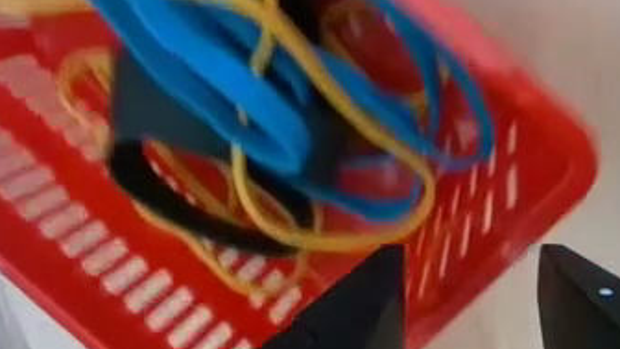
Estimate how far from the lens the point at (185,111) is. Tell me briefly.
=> The point at (185,111) lies at roughly 0.145 m from the camera.
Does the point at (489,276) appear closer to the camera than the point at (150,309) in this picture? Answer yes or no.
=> Yes.
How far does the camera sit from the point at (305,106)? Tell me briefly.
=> From the lens, the point at (305,106) is about 0.130 m away.
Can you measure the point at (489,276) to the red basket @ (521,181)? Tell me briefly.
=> Between the point at (489,276) and the red basket @ (521,181), the distance is 0.019 m.
